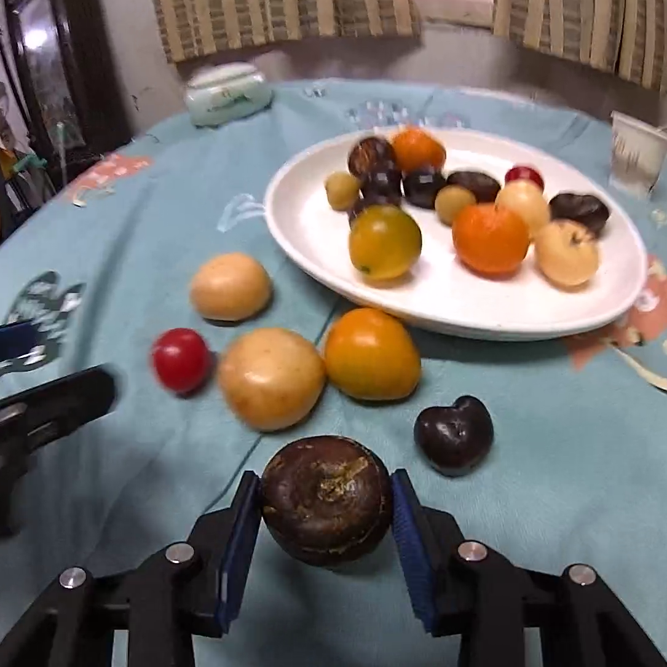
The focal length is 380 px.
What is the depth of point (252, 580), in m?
0.129
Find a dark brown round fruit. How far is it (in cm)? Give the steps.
Pixel: (327, 500)
Endpoints: (263, 504), (391, 497)
Span in pixels = sqrt((391 - 263)^2 + (504 - 497)^2) = 128 px
Actual span ≈ 3.8 cm
Depth = focal length * actual span / span in pixels = 380 * 3.8 / 128 = 11.3 cm
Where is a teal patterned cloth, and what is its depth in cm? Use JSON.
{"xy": [621, 459], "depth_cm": 13.1}
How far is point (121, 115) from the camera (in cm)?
115.4
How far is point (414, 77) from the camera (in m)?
0.808
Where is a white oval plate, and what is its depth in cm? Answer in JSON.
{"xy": [443, 298], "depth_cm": 19.1}
